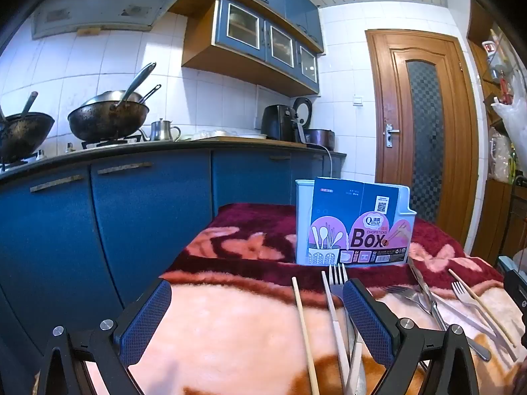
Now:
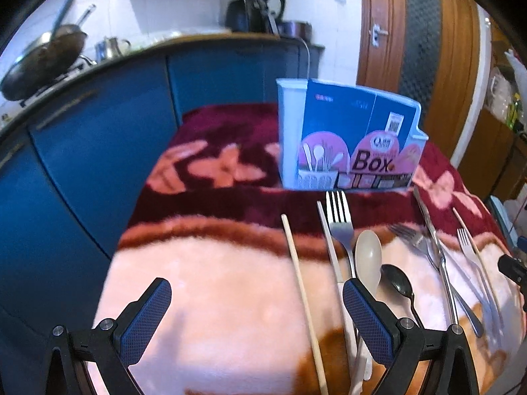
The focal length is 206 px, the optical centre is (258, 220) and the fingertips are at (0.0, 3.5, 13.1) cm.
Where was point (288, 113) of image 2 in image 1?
[301, 204]
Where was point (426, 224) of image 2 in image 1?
[418, 283]
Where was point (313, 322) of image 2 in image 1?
[311, 348]
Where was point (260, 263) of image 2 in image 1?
[271, 307]
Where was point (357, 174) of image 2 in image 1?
[356, 250]
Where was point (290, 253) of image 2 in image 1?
[296, 301]
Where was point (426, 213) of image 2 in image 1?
[419, 276]
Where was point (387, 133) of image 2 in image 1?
[376, 213]
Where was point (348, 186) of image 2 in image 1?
[349, 261]
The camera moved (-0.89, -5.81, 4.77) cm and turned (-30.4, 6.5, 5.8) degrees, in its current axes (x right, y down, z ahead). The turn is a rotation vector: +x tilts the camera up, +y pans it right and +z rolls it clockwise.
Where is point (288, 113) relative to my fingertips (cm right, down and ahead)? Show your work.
In image 1: (301, 204)
Lens distortion: too large to triangulate
Estimated depth ≈ 17.3 cm
Right of the camera ≈ 2.8 cm
Down from the camera ≈ -10.0 cm
From the fingertips = (right, down, depth) − fingertips = (2.8, -10.0, 17.3) − (0.0, 3.5, 13.1) = (2.8, -13.5, 4.2) cm
If I closed now, would that point be between the fingertips? no
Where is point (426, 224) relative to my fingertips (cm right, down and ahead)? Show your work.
In image 1: (418, 283)
Lens distortion: too large to triangulate
Estimated depth ≈ 17.6 cm
Right of the camera ≈ 18.9 cm
Down from the camera ≈ 0.5 cm
From the fingertips = (right, down, depth) − fingertips = (18.9, 0.5, 17.6) − (0.0, 3.5, 13.1) = (18.9, -3.0, 4.5) cm
If I closed now, would that point be between the fingertips? no
